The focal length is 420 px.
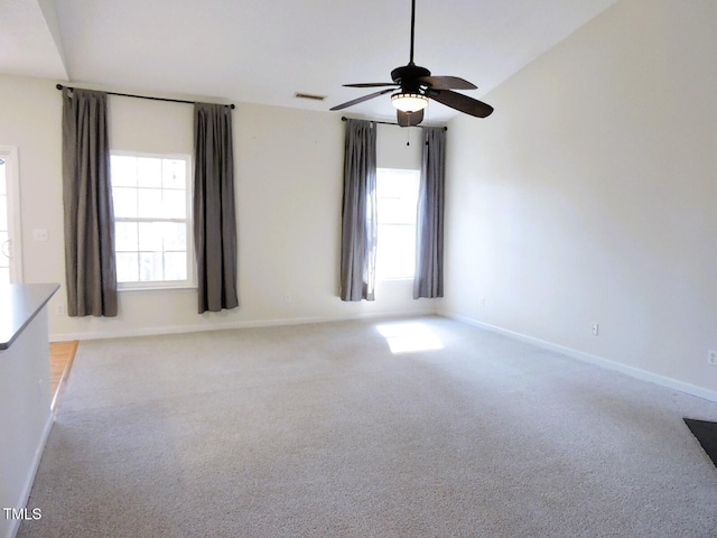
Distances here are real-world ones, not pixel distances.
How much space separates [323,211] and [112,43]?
113 inches

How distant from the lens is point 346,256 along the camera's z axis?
18.8 ft

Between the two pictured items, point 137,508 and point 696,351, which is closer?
point 137,508

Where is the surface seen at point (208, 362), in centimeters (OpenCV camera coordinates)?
(-141, 88, 398)

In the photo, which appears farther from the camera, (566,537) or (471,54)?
(471,54)

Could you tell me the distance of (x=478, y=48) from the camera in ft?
14.2

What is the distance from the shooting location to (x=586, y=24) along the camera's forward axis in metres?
4.00

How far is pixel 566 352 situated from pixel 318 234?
10.8 ft

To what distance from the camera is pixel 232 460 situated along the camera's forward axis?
2.29 meters

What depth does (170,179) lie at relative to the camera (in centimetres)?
502

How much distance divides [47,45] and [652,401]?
5.65m

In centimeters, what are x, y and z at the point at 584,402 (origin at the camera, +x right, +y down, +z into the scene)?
(168, 100, 314)

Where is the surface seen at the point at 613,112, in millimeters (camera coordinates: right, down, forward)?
(2309, -1416, 3812)

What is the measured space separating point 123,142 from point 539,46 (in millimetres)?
4617

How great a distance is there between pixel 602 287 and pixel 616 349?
0.58 metres

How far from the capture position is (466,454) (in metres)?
2.37

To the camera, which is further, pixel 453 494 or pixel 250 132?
pixel 250 132

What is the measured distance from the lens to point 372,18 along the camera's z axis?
3.71 metres

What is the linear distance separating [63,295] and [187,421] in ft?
9.56

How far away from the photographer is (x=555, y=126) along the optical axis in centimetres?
439

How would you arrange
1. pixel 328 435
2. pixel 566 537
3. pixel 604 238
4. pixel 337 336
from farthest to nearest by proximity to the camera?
pixel 337 336 > pixel 604 238 > pixel 328 435 > pixel 566 537

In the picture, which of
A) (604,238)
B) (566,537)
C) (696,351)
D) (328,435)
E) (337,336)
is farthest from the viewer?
(337,336)

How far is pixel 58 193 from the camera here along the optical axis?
4.53 meters
